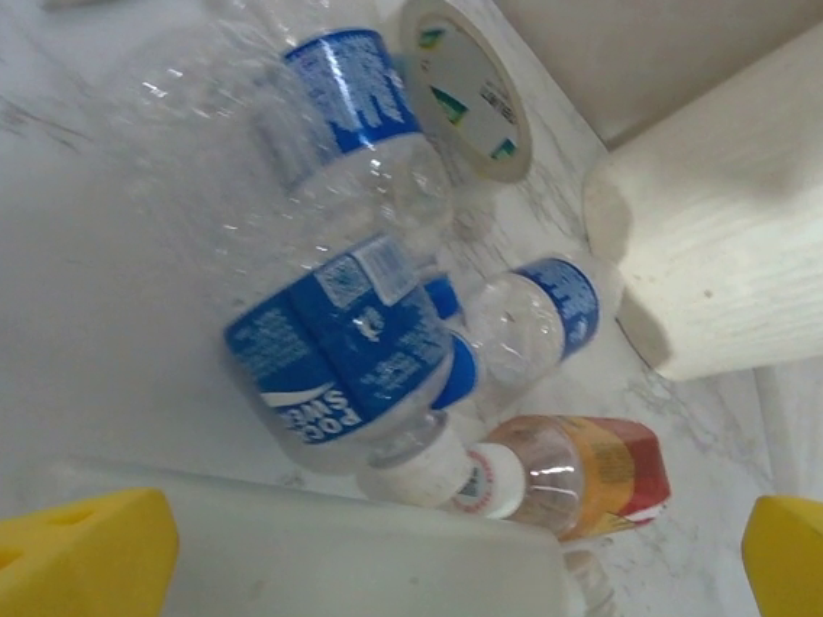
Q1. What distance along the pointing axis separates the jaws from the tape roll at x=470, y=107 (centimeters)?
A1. Approximately 28.2 centimeters.

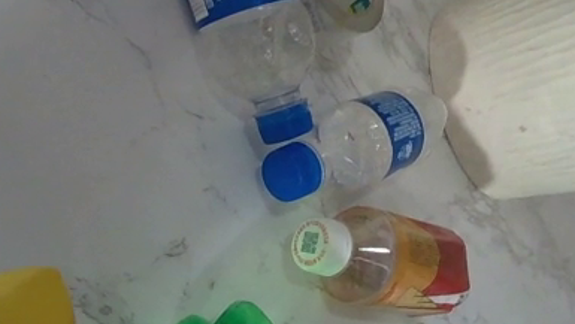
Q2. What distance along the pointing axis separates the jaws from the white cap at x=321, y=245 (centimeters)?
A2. Approximately 16.7 centimeters.

